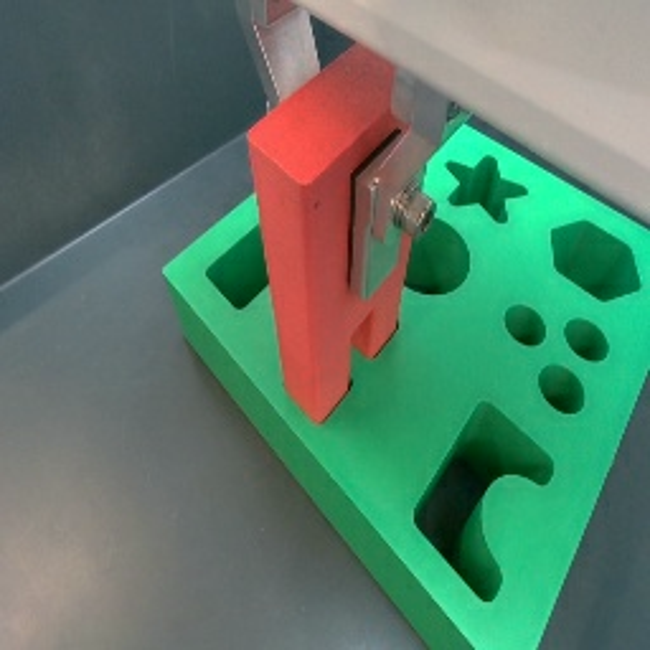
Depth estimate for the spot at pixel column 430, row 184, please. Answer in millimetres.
Depth: 273 millimetres.

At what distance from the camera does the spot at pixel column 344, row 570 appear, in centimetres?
Around 20.4 centimetres.

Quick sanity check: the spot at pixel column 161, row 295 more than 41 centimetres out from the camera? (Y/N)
N

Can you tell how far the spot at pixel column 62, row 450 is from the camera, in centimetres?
23.6 centimetres.

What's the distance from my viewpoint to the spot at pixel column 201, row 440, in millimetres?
Around 239 millimetres.

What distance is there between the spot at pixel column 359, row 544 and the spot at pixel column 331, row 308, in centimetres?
Straight line: 9.8 centimetres.

